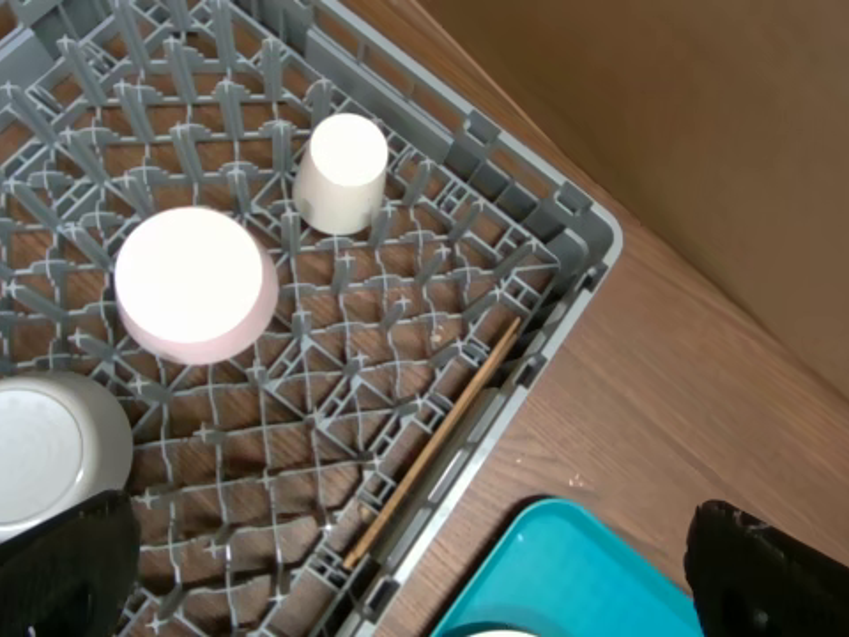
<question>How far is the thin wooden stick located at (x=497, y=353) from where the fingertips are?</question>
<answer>Around 42.0 cm</answer>
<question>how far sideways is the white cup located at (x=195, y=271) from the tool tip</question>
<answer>Left 15.3 cm</answer>
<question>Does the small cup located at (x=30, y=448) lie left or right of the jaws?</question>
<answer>Left</answer>
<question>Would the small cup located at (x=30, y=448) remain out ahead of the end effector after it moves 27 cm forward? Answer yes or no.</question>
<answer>No</answer>
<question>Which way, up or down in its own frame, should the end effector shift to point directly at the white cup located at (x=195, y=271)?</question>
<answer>Down</answer>
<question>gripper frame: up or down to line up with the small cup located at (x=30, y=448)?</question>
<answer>Down</answer>
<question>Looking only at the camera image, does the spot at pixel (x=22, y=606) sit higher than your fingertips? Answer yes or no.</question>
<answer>No</answer>
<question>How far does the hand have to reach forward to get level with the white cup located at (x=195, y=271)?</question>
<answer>Around 30.3 cm</answer>
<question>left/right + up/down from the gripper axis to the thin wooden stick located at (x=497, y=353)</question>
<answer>Right 7.3 cm, then down 17.7 cm</answer>
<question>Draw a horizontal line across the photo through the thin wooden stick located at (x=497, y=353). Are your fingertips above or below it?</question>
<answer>Below</answer>
